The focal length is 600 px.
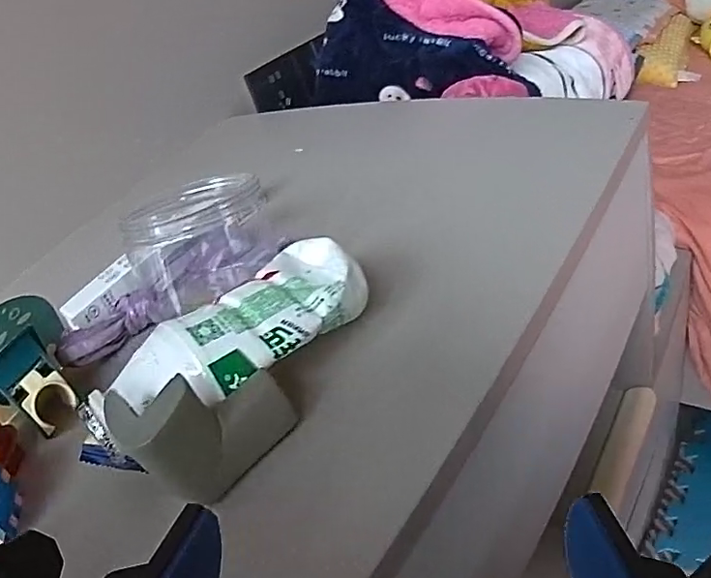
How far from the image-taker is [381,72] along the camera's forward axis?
0.70 m

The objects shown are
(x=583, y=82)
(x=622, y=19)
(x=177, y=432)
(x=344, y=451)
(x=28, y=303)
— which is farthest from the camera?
(x=622, y=19)

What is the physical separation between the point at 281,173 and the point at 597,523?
0.44m

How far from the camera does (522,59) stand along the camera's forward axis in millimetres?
783

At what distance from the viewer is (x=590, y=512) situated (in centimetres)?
9.7

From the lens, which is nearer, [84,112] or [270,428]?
[270,428]

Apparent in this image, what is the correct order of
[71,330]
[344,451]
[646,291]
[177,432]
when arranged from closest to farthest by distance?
[177,432]
[344,451]
[71,330]
[646,291]

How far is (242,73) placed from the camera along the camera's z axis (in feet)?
2.38

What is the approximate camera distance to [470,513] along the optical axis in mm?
242

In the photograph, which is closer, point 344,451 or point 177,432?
point 177,432

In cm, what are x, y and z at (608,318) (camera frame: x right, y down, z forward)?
(17.3, 1.7, 38.2)

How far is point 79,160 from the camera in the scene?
57.5 cm

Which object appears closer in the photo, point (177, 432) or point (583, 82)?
point (177, 432)

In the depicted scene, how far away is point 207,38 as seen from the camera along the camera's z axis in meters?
0.67

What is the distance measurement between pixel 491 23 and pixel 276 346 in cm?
56.8

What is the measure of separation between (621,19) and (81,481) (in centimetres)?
149.6

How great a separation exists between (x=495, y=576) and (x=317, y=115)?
0.47 m

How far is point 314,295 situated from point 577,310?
0.15 metres

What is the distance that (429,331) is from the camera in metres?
0.27

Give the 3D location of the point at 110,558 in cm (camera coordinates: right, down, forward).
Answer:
(-10.7, 11.1, 22.0)

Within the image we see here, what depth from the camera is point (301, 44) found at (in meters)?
0.79

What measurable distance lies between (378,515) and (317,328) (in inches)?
3.36

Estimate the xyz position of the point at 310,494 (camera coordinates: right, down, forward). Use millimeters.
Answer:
(-18, 78, 219)
